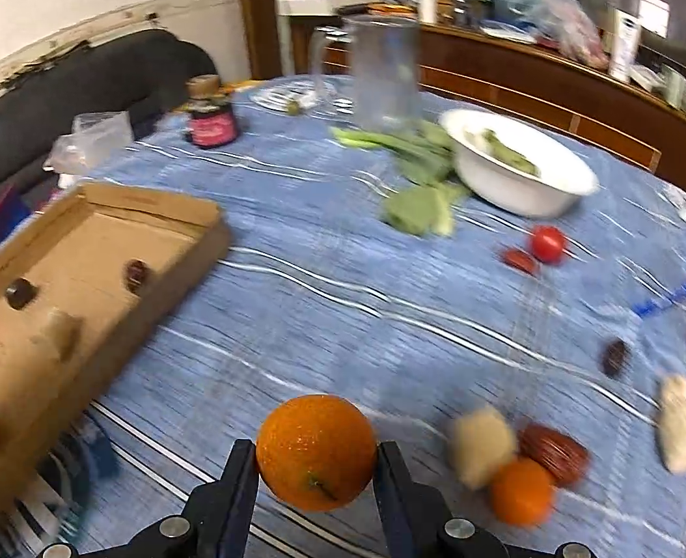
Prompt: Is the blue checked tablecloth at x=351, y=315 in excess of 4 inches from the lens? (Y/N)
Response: Y

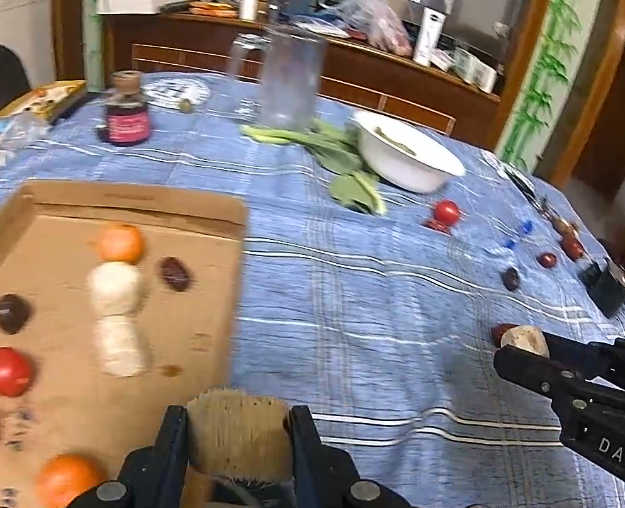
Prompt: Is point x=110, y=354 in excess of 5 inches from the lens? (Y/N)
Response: Y

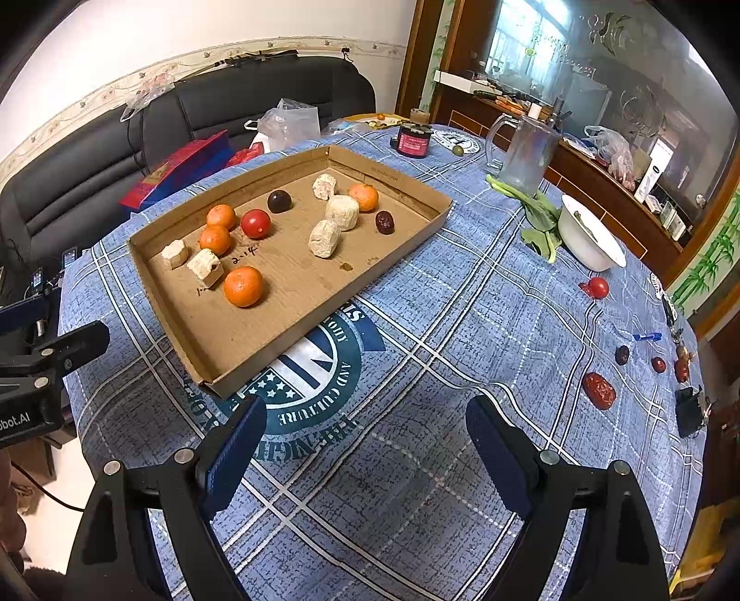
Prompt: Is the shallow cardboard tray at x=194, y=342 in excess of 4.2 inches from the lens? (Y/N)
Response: Y

